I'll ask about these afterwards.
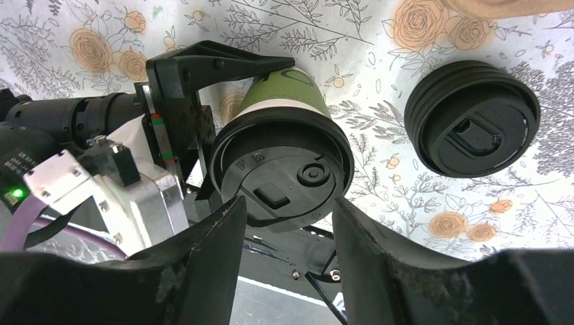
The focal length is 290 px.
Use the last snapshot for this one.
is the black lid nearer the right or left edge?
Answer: Right
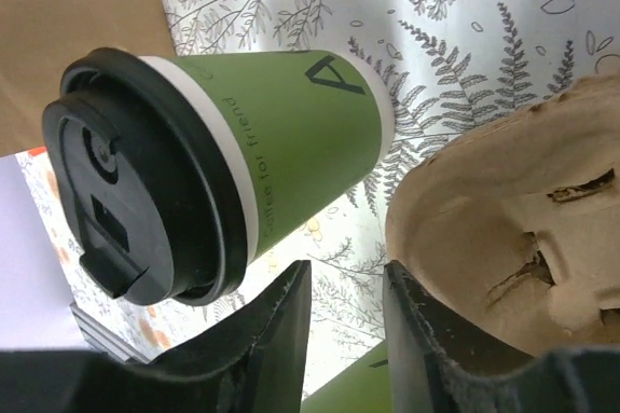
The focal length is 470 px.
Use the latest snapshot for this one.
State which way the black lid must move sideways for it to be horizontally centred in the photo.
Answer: Right
